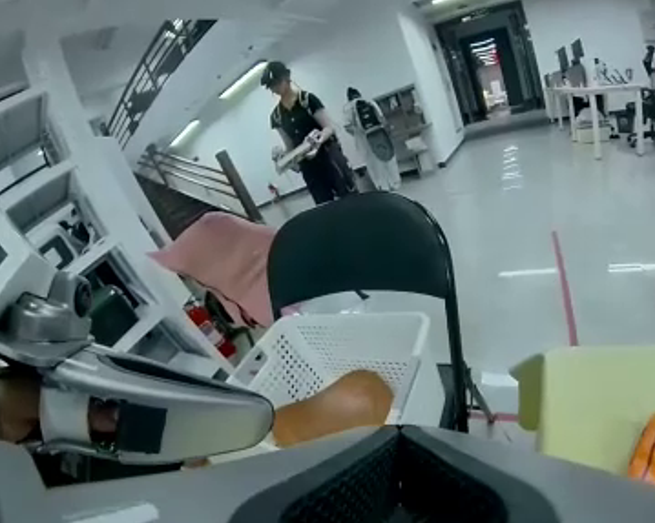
(1) Camera-to-surface at <491, 245> range?
Solution: Approximately 60.4 inches.
(2) Camera-to-surface at <196, 418> range?
Solution: Approximately 4.0 inches.
(3) Camera-to-surface at <252, 150> range?
Solution: Approximately 207.7 inches.
(4) Camera-to-surface at <603, 403> range?
Solution: Approximately 10.0 inches.
(5) Camera-to-surface at <165, 274> range?
Solution: Approximately 65.6 inches.
(6) Camera-to-surface at <351, 354> range?
Solution: Approximately 21.3 inches.
(7) Range to the surface at <520, 319>?
Solution: Approximately 37.7 inches.
(8) What's the distance between the surface at <603, 403> and the surface at <252, 150>?
Solution: Approximately 230.1 inches.
